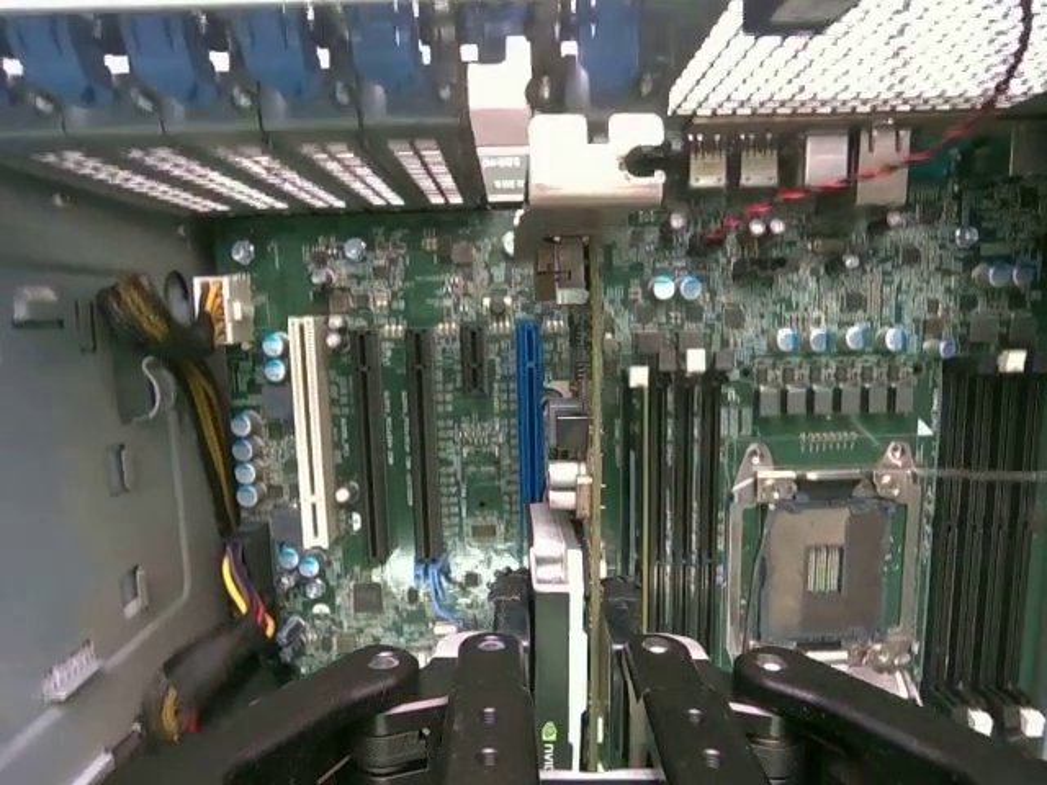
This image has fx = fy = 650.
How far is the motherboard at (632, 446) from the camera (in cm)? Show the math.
Real span ≈ 27.2 cm
Endpoints: (238, 474), (941, 425)
Apparent span = √((941 - 238)² + (474 - 425)²) = 705 px
Depth = focal length · real span / apparent span = 650 · 27.2 / 705 = 25.1 cm
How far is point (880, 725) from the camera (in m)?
0.083
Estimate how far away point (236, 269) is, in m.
0.240
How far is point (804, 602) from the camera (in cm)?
25.7
